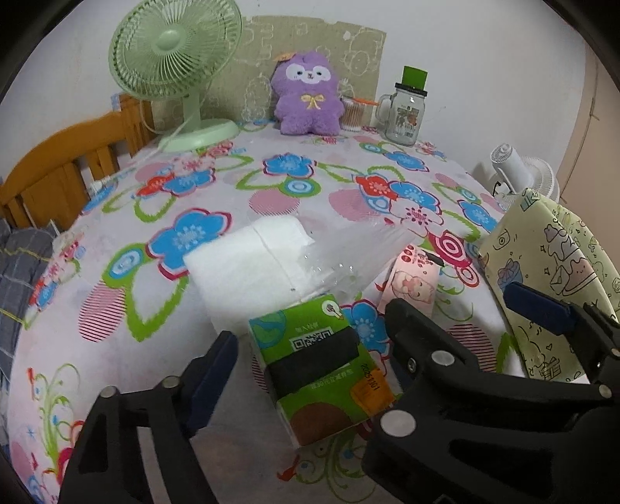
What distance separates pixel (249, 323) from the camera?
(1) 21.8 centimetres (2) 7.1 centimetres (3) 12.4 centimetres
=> 3
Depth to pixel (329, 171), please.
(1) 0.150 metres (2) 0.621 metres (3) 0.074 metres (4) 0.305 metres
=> 4
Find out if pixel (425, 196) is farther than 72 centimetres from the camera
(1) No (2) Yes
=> 1
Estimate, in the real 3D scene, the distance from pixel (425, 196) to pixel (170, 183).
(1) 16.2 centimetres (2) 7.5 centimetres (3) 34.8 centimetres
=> 3
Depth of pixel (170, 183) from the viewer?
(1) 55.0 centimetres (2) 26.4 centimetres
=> 2
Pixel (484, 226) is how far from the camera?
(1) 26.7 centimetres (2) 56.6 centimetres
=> 1
